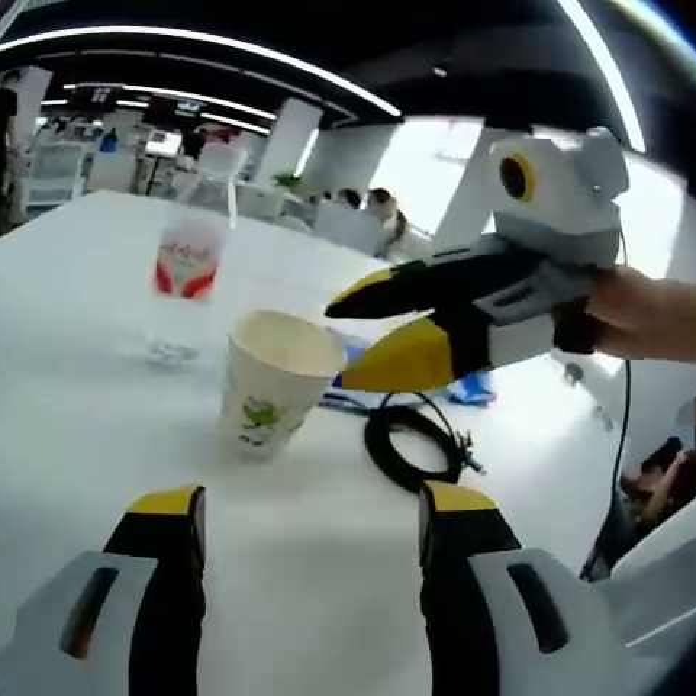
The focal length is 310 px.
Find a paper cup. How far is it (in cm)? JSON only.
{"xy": [264, 413], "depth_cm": 17.3}
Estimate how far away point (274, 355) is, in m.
0.204
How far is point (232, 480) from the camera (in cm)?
17.8
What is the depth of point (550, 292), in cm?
10.4
